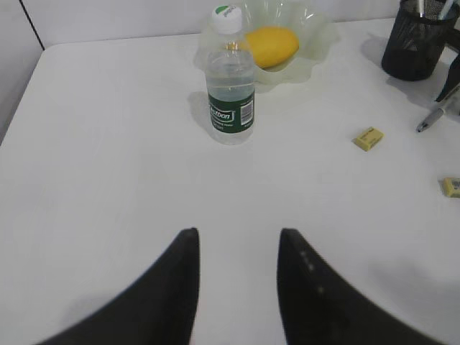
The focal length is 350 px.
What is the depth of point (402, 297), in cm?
33.4
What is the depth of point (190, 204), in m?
0.41
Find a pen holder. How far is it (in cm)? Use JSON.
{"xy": [415, 44], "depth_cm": 50.6}
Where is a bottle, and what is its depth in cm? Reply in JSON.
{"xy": [228, 70], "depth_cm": 39.2}
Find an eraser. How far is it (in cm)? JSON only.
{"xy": [368, 139], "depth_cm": 45.3}
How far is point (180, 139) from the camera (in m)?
0.48
